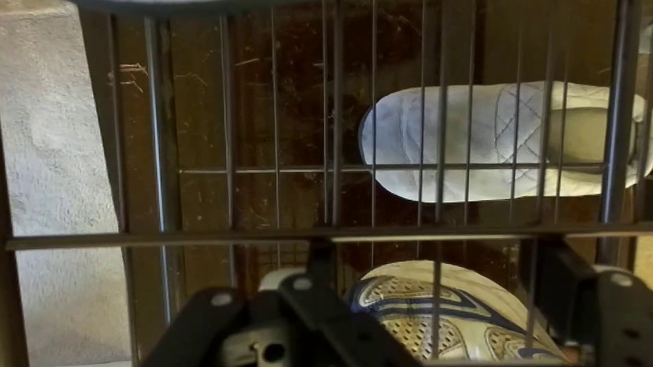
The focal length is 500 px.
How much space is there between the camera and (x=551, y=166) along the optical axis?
406mm

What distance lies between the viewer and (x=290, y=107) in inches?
17.62

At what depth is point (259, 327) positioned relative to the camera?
0.113 metres

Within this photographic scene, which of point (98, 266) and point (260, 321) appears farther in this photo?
point (98, 266)

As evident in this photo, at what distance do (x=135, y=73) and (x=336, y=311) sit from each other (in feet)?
1.261

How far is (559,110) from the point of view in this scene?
400 millimetres

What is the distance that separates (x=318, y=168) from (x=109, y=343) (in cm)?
108.2

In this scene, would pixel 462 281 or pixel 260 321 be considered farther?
pixel 462 281

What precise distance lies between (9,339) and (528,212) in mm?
419

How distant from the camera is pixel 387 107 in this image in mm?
410

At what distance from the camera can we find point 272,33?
0.432 m

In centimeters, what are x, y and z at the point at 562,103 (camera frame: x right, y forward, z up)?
(18.5, 39.3, 6.3)

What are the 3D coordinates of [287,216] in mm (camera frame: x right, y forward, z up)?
(-36, 467, -30)

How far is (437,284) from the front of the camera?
0.276m

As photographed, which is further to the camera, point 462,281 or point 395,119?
point 395,119

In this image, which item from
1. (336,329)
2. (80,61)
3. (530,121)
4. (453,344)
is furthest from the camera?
(80,61)

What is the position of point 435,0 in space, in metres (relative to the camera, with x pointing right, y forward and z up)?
(0.094, 0.432, 0.157)

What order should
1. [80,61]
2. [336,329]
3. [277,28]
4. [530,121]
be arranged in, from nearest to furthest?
[336,329] → [530,121] → [277,28] → [80,61]

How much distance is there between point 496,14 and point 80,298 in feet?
3.956

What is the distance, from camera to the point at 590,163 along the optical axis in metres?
0.421

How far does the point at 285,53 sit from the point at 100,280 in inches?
40.81

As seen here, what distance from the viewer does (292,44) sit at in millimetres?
439

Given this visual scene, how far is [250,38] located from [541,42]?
0.254 m
